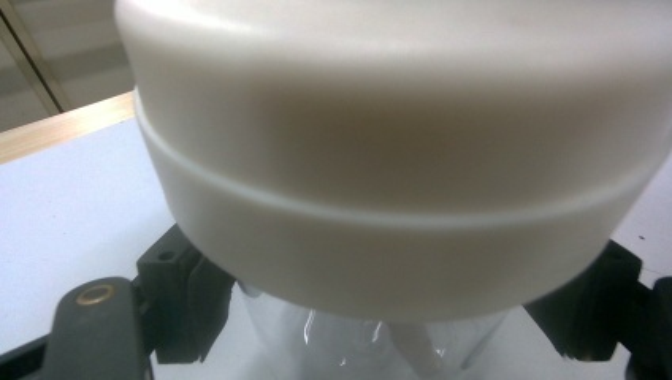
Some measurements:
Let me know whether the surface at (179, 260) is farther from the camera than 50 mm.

Yes

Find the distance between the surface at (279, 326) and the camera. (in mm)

~126 mm

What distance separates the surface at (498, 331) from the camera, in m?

~0.129 m

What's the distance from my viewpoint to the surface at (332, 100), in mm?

~37 mm

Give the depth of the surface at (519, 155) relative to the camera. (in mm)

~40 mm

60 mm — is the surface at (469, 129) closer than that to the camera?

Yes

